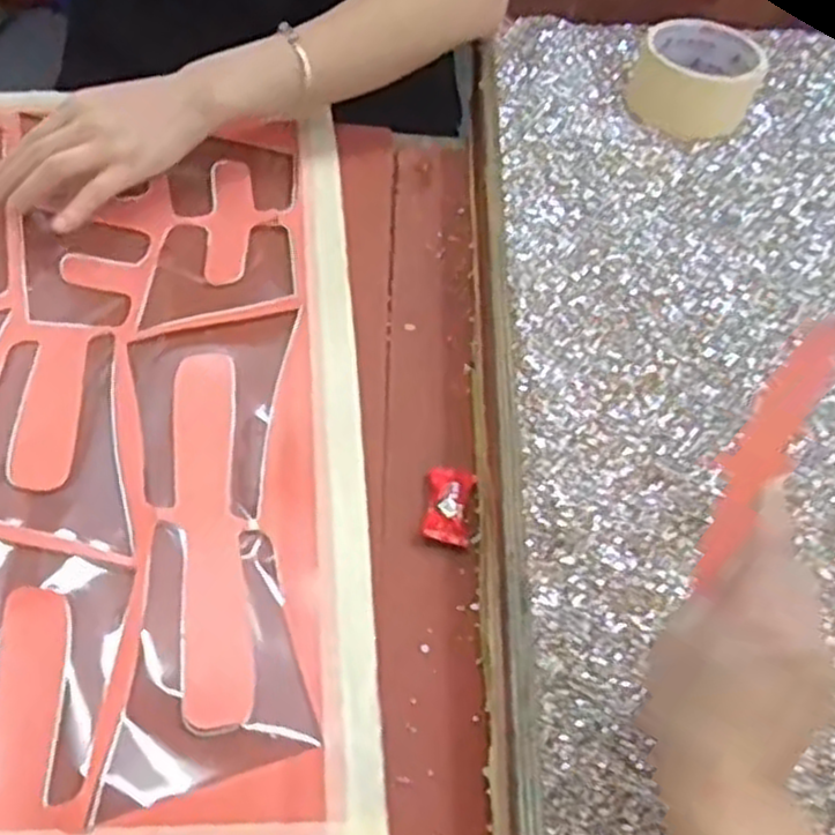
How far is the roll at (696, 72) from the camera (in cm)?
69.4
